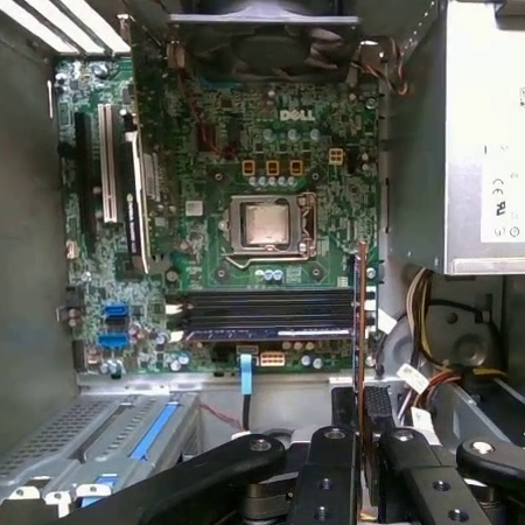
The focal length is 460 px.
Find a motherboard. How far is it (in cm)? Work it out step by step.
Position in the image: (222, 203)
Edge pixels: (66, 208), (378, 204)
Span in pixels = sqrt((378 - 66)^2 + (208 - 204)^2) = 312 px
Physical span ≈ 24.3 cm
Distance = focal length * physical span / span in pixels = 460 * 24.3 / 312 = 35.8 cm
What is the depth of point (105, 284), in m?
0.363
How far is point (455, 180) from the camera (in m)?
0.224
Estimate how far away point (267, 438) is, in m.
0.117
